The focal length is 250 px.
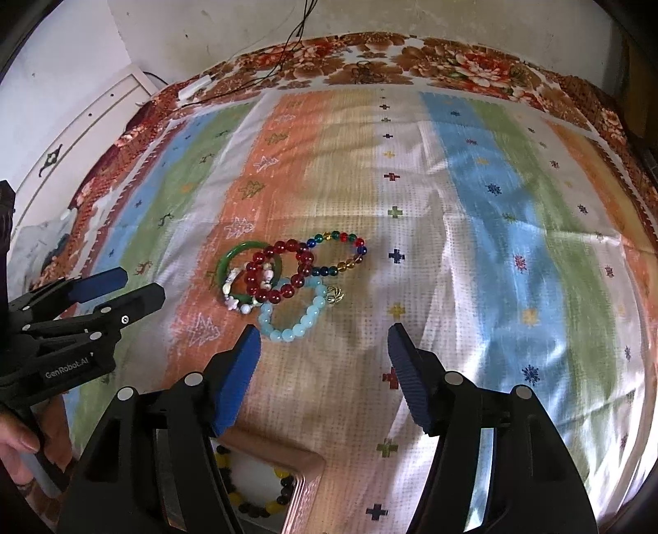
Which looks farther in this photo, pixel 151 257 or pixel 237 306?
pixel 151 257

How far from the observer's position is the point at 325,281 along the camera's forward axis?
24.2 cm

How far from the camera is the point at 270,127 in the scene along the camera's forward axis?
0.42 m

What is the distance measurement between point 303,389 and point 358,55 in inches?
32.69

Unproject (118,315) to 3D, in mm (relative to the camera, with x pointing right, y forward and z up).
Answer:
(-115, 101, -25)

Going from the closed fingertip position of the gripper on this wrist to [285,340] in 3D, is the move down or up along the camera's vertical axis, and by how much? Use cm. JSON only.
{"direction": "down", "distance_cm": 2.7}

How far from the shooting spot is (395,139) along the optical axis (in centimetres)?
34.0

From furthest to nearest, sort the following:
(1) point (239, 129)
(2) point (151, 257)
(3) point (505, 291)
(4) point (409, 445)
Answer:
(1) point (239, 129) > (2) point (151, 257) > (3) point (505, 291) > (4) point (409, 445)

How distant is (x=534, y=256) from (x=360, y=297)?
8.03 inches

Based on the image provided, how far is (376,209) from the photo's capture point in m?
0.27

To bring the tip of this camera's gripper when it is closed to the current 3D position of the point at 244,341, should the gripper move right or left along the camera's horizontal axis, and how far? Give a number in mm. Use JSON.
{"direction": "left", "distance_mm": 37}

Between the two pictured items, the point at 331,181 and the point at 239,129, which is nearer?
the point at 331,181

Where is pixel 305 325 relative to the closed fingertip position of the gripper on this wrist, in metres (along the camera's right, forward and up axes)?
(-0.021, 0.092, -0.014)

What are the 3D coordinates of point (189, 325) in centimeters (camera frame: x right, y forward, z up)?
(-14.8, 23.6, -6.0)

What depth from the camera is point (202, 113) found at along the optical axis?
550 mm

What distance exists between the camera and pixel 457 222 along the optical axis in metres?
0.24

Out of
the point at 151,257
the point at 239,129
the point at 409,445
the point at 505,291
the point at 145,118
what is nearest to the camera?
the point at 409,445

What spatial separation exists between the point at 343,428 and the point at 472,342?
0.13 m

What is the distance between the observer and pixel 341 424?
0.568 ft

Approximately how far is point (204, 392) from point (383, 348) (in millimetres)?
160

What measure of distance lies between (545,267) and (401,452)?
0.24 m

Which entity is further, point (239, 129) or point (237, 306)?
point (239, 129)

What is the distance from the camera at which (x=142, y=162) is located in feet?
1.59

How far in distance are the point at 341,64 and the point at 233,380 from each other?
778 millimetres

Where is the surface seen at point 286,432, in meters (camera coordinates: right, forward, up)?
(-0.034, 0.175, -0.134)

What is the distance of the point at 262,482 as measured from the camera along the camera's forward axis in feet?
0.48

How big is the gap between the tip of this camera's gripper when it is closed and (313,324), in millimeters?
95
